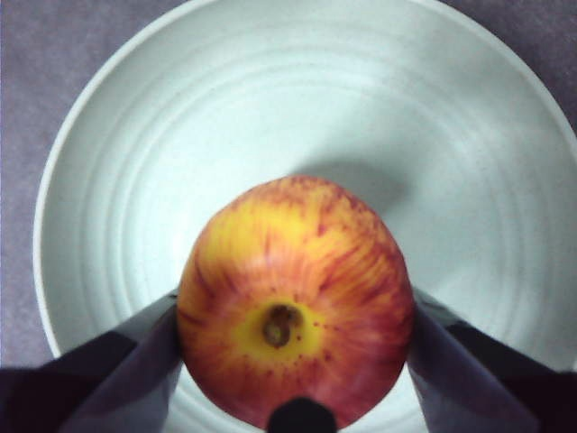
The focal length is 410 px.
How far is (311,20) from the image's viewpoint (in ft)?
0.468

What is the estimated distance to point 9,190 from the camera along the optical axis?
0.180m

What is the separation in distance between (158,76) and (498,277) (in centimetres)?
14.7

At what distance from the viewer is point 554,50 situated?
0.151 meters

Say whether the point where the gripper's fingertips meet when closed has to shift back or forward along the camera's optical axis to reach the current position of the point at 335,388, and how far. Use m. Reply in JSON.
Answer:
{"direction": "back", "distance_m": 0.037}

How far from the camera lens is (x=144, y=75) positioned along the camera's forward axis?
0.153 meters

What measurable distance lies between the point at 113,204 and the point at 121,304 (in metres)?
0.042

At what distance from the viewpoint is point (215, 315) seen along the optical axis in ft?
0.316

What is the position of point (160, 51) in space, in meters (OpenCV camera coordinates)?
(-0.049, -0.060, 0.149)

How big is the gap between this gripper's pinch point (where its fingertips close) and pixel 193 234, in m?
0.057

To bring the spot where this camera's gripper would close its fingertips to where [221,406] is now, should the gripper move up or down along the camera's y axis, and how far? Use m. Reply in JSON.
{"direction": "down", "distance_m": 0.022}

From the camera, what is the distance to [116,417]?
82 millimetres

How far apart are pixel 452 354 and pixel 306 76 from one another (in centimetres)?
10.9

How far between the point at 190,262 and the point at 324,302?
35 mm

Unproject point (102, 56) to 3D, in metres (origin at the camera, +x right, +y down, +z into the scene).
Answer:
(-0.081, -0.067, 0.171)

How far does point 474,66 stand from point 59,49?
0.164 m

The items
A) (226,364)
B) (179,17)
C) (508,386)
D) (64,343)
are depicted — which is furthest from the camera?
(64,343)

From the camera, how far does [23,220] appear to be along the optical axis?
0.180 metres

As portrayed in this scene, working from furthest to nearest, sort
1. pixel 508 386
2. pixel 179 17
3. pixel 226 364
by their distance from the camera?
1. pixel 179 17
2. pixel 226 364
3. pixel 508 386

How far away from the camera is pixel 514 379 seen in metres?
0.076

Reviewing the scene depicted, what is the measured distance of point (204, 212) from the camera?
6.54 inches

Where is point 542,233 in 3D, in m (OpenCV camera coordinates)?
(0.085, 0.006, 0.141)

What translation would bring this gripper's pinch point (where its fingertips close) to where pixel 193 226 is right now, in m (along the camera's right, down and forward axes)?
(-0.042, -0.021, 0.033)

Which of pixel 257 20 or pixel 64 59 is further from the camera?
pixel 64 59

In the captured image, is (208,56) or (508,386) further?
(208,56)

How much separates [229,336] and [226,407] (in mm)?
20
